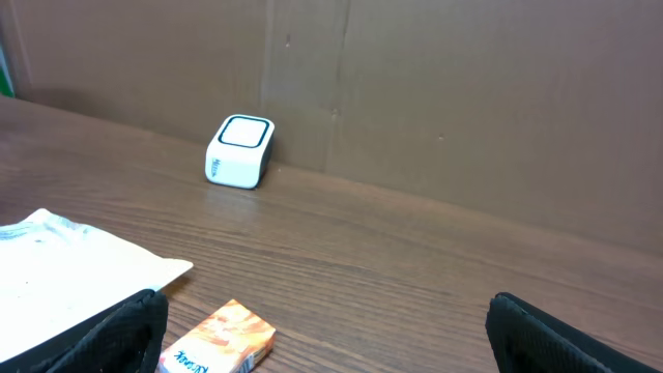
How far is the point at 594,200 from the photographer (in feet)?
1.781

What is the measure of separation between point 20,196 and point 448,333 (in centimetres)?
55.6

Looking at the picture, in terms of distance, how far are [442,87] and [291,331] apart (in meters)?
0.436

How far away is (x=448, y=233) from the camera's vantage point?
1.681ft

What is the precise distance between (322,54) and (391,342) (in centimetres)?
46.4

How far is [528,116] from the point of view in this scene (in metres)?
0.526

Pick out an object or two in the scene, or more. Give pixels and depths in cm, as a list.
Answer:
- orange box (218,342): 25.7 cm
- scanner (240,151): 53.3 cm

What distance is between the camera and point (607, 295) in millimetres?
428

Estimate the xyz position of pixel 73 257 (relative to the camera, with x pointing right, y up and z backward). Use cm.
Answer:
(-24.7, -7.0, -32.2)

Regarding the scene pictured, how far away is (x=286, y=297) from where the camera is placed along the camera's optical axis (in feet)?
1.144

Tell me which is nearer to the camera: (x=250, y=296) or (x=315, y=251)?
(x=250, y=296)

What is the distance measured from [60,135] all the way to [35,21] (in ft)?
1.006

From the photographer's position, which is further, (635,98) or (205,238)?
(635,98)

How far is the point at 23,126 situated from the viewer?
0.652m

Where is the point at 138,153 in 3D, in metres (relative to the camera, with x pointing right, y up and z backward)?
(-0.351, 0.058, -0.617)

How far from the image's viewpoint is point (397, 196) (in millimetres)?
607

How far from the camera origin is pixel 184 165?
23.62 inches

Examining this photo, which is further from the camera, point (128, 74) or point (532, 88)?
point (128, 74)
